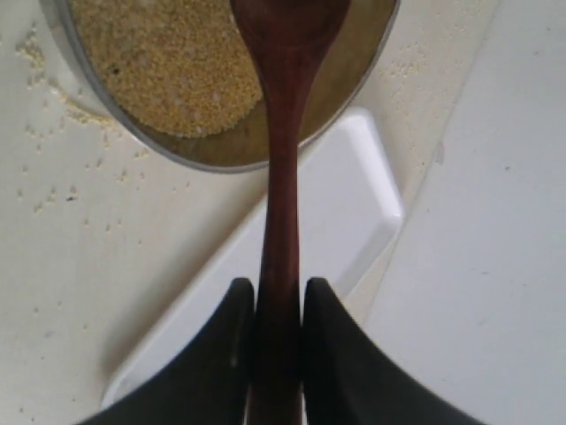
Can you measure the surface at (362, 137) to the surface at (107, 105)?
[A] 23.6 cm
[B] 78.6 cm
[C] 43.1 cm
[A] 23.6 cm
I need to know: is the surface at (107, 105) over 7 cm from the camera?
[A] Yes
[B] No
[A] Yes
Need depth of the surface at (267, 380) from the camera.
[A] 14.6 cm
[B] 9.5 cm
[B] 9.5 cm
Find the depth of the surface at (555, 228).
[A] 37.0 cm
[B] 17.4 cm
[A] 37.0 cm
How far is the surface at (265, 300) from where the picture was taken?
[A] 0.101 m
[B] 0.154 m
[A] 0.101 m
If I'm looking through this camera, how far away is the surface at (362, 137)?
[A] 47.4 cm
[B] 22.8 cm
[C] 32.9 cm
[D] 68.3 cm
[C] 32.9 cm
